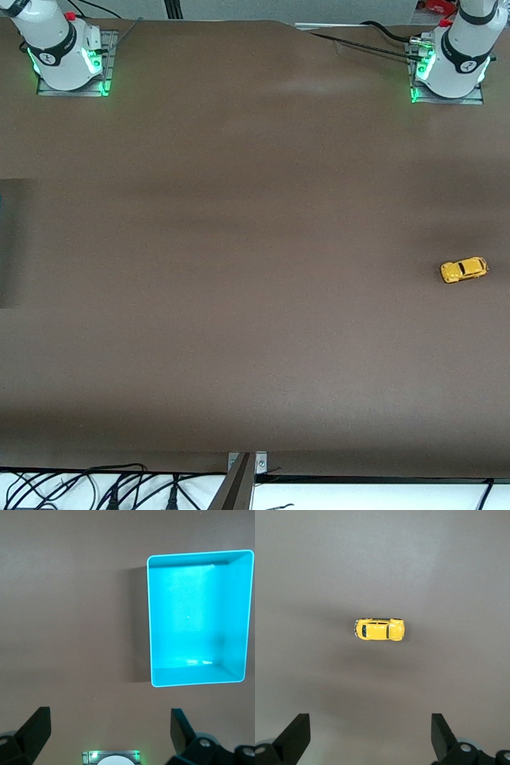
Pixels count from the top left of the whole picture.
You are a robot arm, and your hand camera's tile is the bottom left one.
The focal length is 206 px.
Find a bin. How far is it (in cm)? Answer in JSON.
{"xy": [242, 616], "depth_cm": 51.1}
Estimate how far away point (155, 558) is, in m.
0.473
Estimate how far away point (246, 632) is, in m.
0.498
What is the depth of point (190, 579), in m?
0.567
